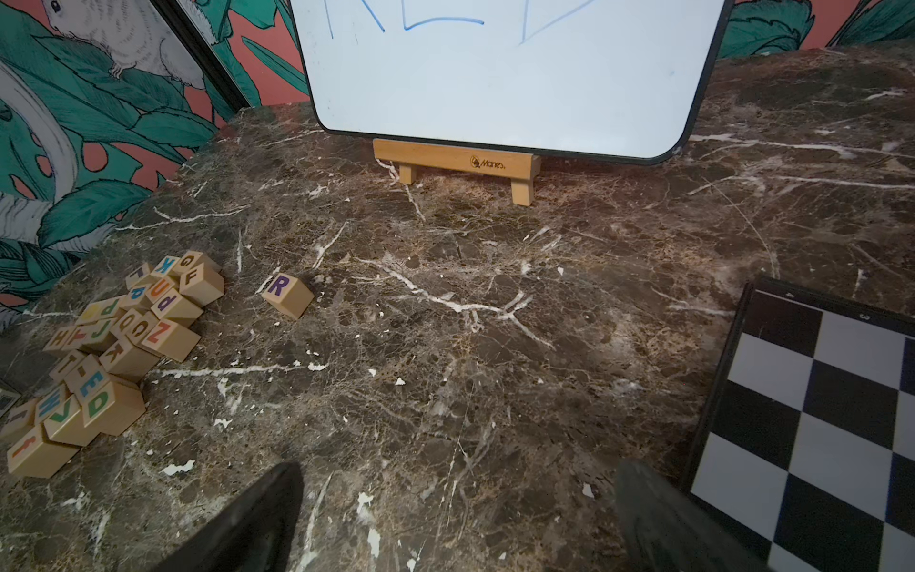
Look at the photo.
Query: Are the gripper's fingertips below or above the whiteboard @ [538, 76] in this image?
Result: below
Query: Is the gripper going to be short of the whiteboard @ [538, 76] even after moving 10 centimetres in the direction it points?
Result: yep
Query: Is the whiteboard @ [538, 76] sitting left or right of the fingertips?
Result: right
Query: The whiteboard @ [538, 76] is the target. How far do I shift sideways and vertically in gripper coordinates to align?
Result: right 7.0 centimetres, then up 12.1 centimetres
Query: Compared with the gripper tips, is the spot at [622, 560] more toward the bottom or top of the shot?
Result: bottom
